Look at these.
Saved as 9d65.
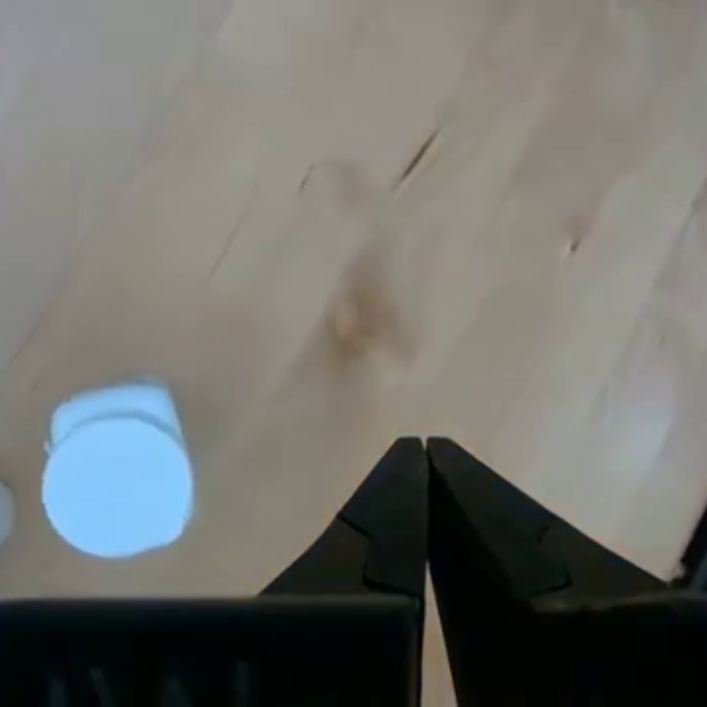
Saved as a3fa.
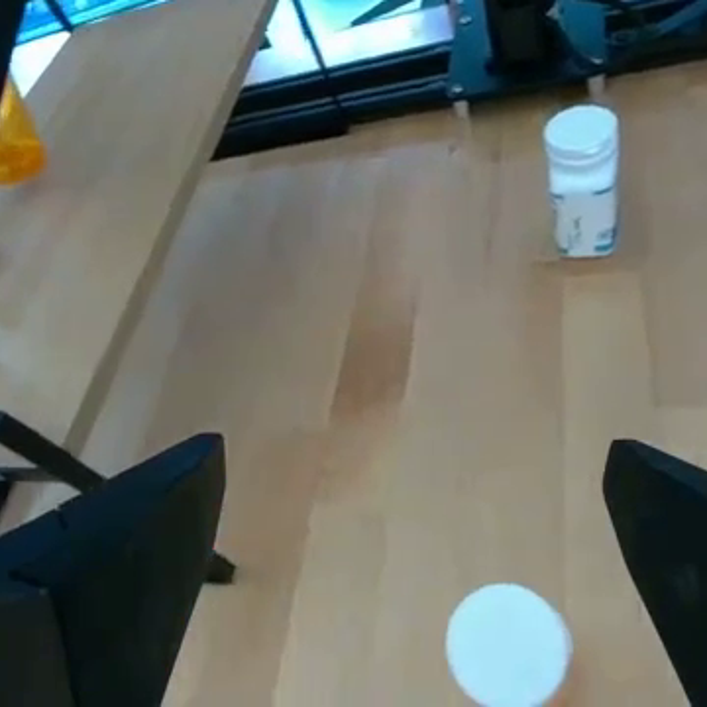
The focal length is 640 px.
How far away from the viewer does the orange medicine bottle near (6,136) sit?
Approx. 35.8 cm.
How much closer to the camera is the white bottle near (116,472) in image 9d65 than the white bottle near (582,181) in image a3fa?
19.1 cm.
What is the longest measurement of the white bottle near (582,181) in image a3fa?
Approx. 9.3 cm.
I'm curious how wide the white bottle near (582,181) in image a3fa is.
Approx. 3.9 cm.
